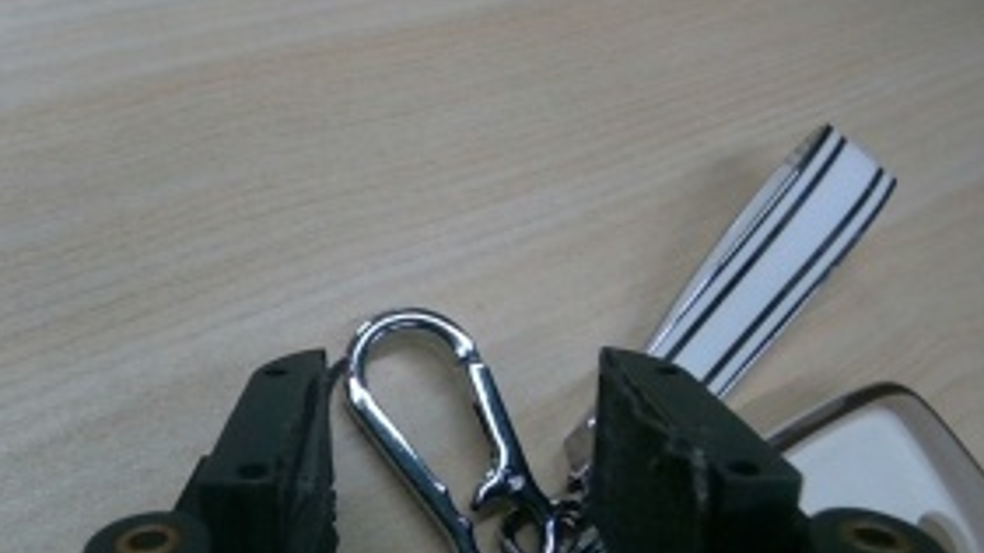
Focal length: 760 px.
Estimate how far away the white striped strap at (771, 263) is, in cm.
12.9
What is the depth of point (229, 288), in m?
0.119
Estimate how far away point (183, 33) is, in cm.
13.7
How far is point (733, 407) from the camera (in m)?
0.138
